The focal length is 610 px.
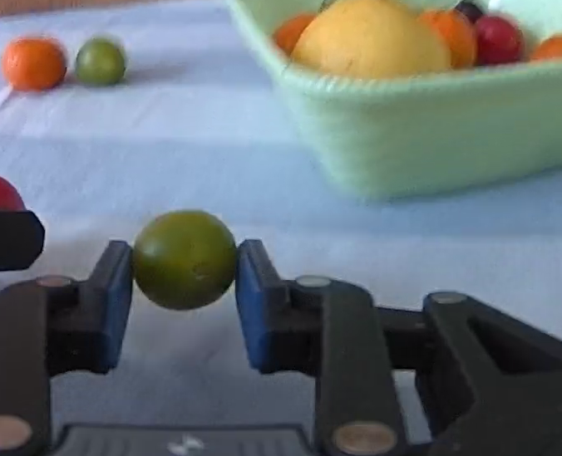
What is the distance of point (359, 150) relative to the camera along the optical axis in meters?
0.20

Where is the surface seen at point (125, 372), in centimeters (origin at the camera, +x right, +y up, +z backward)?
(-4.2, -4.2, -16.7)

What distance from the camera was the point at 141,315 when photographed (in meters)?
0.18

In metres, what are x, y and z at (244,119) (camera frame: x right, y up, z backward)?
(-0.017, 0.051, -0.286)

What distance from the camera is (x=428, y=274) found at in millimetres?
194

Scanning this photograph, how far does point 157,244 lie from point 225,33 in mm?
295

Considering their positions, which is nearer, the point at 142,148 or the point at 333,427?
the point at 333,427

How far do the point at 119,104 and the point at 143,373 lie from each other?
0.594 ft

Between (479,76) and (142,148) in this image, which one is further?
(142,148)

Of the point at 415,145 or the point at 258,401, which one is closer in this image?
the point at 258,401

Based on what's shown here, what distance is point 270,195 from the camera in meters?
0.23

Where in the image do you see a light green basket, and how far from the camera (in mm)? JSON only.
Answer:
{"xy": [460, 131], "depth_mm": 199}

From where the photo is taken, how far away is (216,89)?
318 millimetres

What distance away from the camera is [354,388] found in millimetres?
72

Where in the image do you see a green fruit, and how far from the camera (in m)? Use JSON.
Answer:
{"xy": [101, 63], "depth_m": 0.317}

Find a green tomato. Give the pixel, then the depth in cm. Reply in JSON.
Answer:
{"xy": [185, 258], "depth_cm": 13.5}

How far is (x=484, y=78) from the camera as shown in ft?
0.59

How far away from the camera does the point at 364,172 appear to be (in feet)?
0.70

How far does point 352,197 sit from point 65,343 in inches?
6.01

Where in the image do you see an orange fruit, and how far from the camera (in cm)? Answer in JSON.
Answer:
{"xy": [32, 63], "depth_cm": 31.7}

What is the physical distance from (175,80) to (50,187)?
0.11m

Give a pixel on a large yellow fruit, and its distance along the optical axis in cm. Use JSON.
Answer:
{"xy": [371, 36], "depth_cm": 21.0}
